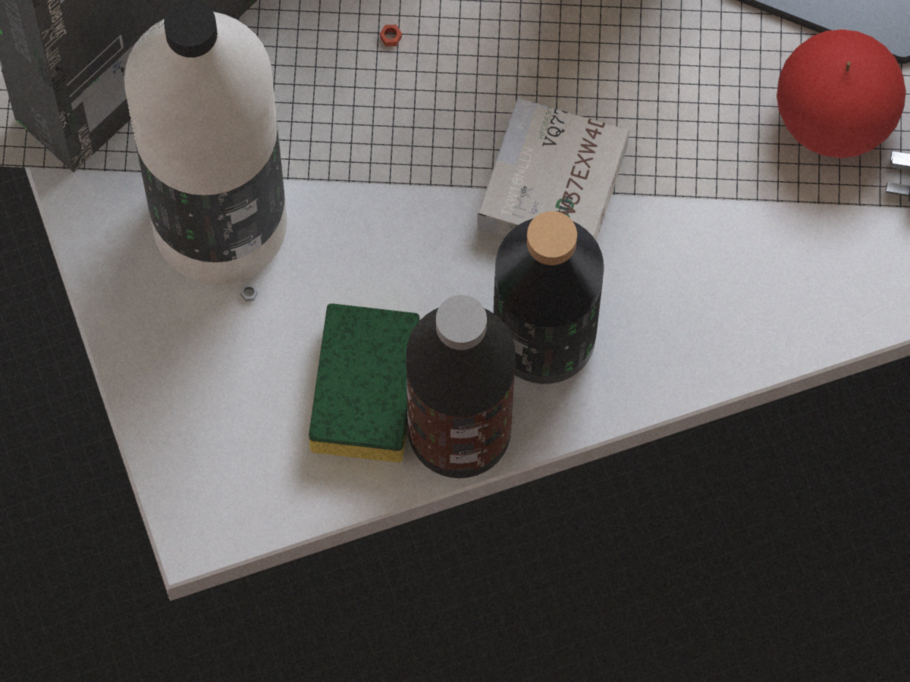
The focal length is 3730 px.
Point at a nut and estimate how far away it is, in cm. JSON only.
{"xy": [246, 289], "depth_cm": 242.3}
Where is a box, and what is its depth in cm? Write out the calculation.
Position in the image: (552, 169)
Edges: (496, 160), (609, 198)
Apparent size = sqrt((609 - 496)^2 + (198 - 160)^2) = 119 px
Physical size ≈ 7.8 cm
Depth = focal length * physical size / apparent size = 3730 * 7.8 / 119 = 244.5 cm
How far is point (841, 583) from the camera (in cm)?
315.5
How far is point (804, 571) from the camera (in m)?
3.158
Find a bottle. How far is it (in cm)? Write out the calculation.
Position in the image: (459, 388)
Edges: (406, 386), (513, 386)
Apparent size = 513 - 406 = 107 px
Physical size ≈ 6.5 cm
Depth = focal length * physical size / apparent size = 3730 * 6.5 / 107 = 226.6 cm
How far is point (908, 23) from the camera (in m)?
2.483
